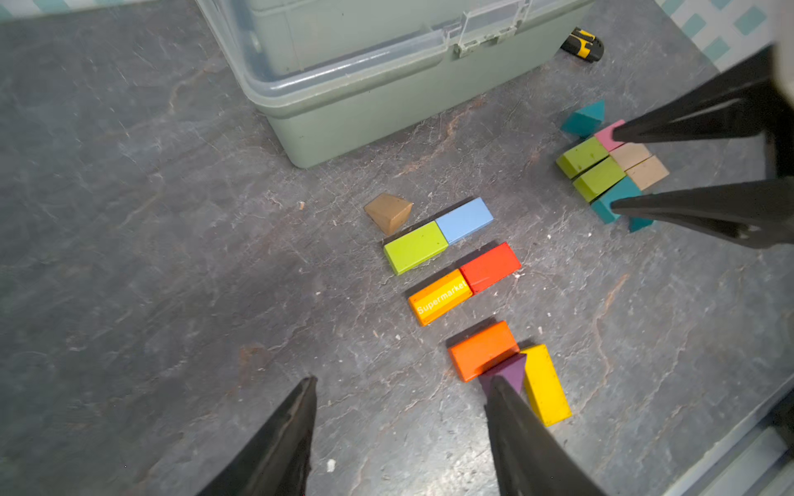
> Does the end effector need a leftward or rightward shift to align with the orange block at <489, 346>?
right
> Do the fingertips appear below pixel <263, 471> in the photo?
no
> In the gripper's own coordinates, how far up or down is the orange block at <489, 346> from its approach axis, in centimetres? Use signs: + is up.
-11.0
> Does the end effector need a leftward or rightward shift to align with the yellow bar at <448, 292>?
right
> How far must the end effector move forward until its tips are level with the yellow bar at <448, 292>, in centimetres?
15.7
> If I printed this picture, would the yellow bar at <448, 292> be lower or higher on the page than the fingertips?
higher
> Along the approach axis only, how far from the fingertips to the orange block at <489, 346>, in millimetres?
125
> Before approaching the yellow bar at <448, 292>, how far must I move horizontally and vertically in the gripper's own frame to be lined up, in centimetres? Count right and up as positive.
(4.6, -7.5)
